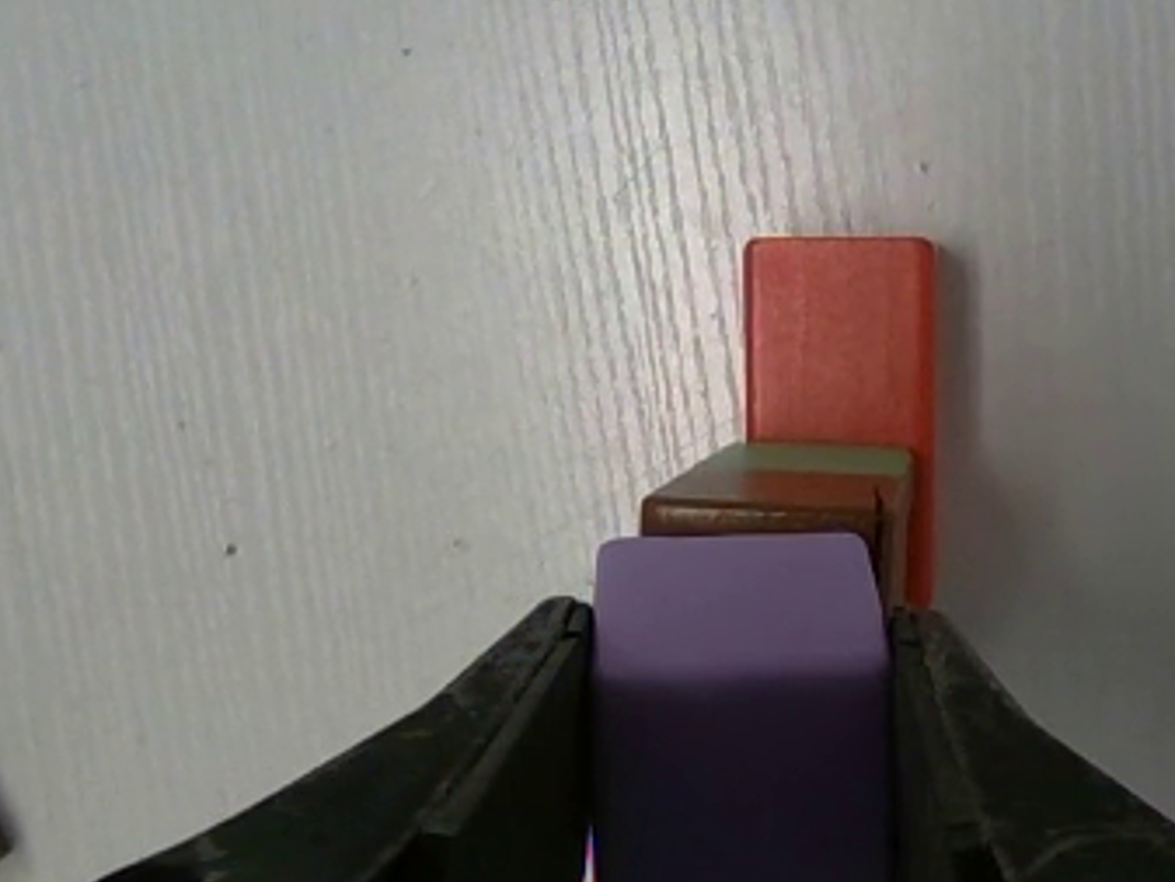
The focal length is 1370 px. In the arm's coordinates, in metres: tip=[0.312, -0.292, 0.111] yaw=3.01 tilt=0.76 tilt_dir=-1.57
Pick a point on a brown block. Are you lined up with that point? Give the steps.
Brown block: at (747, 489)
Going straight down, the gripper lands at: (747, 641)
Gap right in the image ≈ -0.004 m
Gap up in the image ≈ 0.014 m
Image right, in the arm's axes = (cos(yaw), sin(yaw)) = (cos(3.01), sin(3.01)) = (-0.991, 0.131)
Image up, in the arm's axes = (-sin(yaw), cos(yaw)) = (-0.131, -0.991)
Move = gap right · image right + gap up · image up = -0.004 · (-0.991, 0.131) + 0.014 · (-0.131, -0.991) = (0.002, -0.014) m
Target = tip + move = (0.312, -0.292) + (0.002, -0.014) = (0.314, -0.306) m
Length of the move = √(0.002² + (-0.014)²) = 0.014 m
Lined up (within 0.02 m)? 0.014 < 0.02, so yes
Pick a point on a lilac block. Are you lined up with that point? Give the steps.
Lilac block: at (740, 674)
Going straight down, the gripper lands at: (747, 641)
Gap right in the image ≈ 0.003 m
Gap up in the image ≈ 0.001 m
Image right, in the arm's axes = (cos(yaw), sin(yaw)) = (cos(3.01), sin(3.01)) = (-0.991, 0.131)
Image up, in the arm's axes = (-sin(yaw), cos(yaw)) = (-0.131, -0.991)
Move = gap right · image right + gap up · image up = 0.003 · (-0.991, 0.131) + 0.001 · (-0.131, -0.991) = (-0.003, -0.001) m
Target = tip + move = (0.312, -0.292) + (-0.003, -0.001) = (0.309, -0.293) m
Length of the move = √((-0.003)² + (-0.001)²) = 0.003 m
Lined up (within 0.02 m)? 0.003 < 0.02, so yes
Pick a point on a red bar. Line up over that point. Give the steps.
Red bar: at (842, 308)
Going straight down, the gripper lands at: (747, 641)
Gap right in the image ≈ 0.003 m
Gap up in the image ≈ 0.036 m
Image right, in the arm's axes = (cos(yaw), sin(yaw)) = (cos(3.01), sin(3.01)) = (-0.991, 0.131)
Image up, in the arm's axes = (-sin(yaw), cos(yaw)) = (-0.131, -0.991)
Move = gap right · image right + gap up · image up = 0.003 · (-0.991, 0.131) + 0.036 · (-0.131, -0.991) = (-0.008, -0.035) m
Target = tip + move = (0.312, -0.292) + (-0.008, -0.035) = (0.304, -0.327) m
Length of the move = √((-0.008)² + (-0.035)²) = 0.036 m
Lined up already (within 0.02 m)? 0.036 ≥ 0.02, so no
